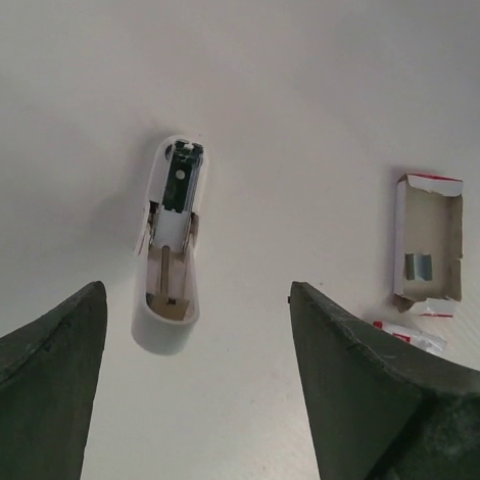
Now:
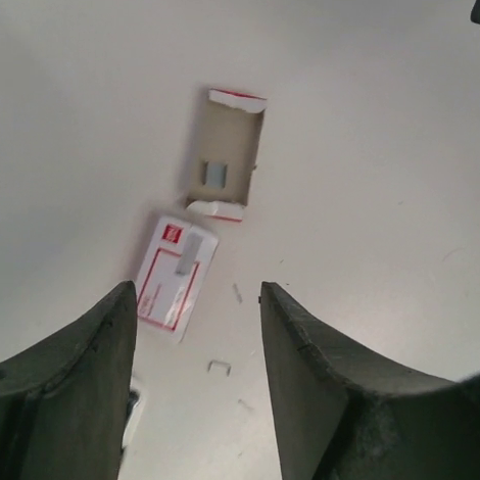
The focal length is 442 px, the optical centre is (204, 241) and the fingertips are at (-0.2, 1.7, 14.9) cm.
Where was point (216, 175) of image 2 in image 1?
[419, 267]
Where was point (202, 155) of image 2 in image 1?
[405, 247]
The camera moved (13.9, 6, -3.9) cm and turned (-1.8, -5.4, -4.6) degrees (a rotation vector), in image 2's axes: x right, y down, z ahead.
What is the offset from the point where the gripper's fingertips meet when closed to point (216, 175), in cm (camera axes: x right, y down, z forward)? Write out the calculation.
Same point in image 1: (419, 267)
Lens distortion: small
With the camera's turn undone = (419, 267) rotated by (1.8, 5.4, 4.6) degrees = (470, 274)
Disparity in x = 470 - 216 = 254 px
Pixels from centre = 470 - 204 = 266 px
Depth = (focal length * move right - pixels from centre * move ahead) / disparity = (442 * 13.9 - 266 * (-3.9)) / 254 = (6143.8 - (-1037.4)) / 254 = 7181.2 / 254 = 28.3 cm
Right of the camera = (x - centre x) * depth / focal length = (216 - 204) * 28.3 / 442 = 0.8 cm
Down from the camera = (y - centre y) * depth / focal length = (175 - 241) * 28.3 / 442 = -4.2 cm
From the fingertips = (right, down, depth) - fingertips = (0.8, -4.2, 28.3) - (-0.2, 1.7, 14.9) = (1.0, -5.9, 13.4) cm
Would the fingertips close on that exact spot? no
